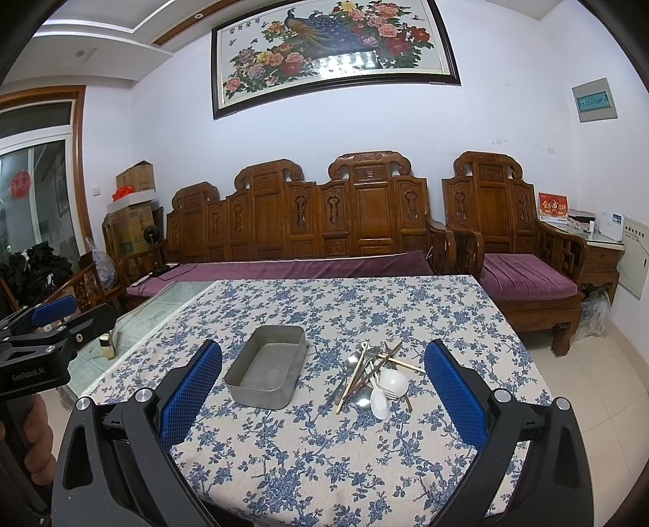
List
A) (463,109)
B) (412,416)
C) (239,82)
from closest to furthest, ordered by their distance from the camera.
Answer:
(412,416) → (463,109) → (239,82)

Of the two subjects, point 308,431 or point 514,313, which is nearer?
point 308,431

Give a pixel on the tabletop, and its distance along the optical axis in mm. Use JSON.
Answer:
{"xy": [325, 458], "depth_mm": 301}

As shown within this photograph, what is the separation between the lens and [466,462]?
0.241 metres

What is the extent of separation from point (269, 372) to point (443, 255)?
88.8 cm

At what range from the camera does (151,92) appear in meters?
1.553

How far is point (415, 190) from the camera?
4.633ft

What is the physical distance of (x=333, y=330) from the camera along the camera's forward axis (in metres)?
0.634

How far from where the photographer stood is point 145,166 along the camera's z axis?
69.20 inches

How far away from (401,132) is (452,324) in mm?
1296

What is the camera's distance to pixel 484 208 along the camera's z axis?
1308 mm

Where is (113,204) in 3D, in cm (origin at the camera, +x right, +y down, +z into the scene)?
(-187.2, -62.2, 158.3)

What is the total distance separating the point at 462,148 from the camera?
127.8cm

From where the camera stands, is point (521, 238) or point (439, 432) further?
point (521, 238)

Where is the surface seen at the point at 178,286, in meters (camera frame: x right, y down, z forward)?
(-0.696, 0.063, 1.062)

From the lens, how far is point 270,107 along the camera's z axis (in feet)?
4.812

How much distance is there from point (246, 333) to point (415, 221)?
1.205 meters

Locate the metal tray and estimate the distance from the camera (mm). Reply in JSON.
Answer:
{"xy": [266, 371], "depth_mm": 506}

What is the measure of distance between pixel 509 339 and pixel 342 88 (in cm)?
166.2
